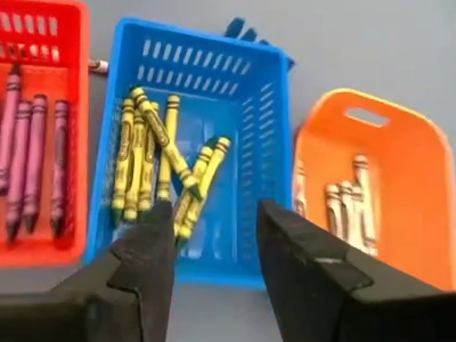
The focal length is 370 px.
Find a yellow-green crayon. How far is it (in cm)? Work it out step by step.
Position in the image: (177, 161)
Edges: (133, 88), (199, 199)
Size in the image = √((199 - 133)² + (199 - 88)²) = 129 px
True size ≈ 9.0 cm
Depth = focal length · true size / size in the image = 370 · 9.0 / 129 = 25.8 cm
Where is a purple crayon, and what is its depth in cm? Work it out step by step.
Position in the image: (31, 210)
Edges: (28, 231), (41, 95)
Size in the image = √((41 - 28)² + (231 - 95)²) = 137 px
True size ≈ 9.0 cm
Depth = focal length · true size / size in the image = 370 · 9.0 / 137 = 24.3 cm
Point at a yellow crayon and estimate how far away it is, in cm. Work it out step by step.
Position in the image: (127, 114)
Edges: (116, 225), (130, 99)
Size in the image = √((130 - 116)² + (225 - 99)²) = 127 px
True size ≈ 8.7 cm
Depth = focal length · true size / size in the image = 370 · 8.7 / 127 = 25.3 cm
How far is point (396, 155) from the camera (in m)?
0.280
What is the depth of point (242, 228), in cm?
25.3
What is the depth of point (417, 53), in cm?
35.9
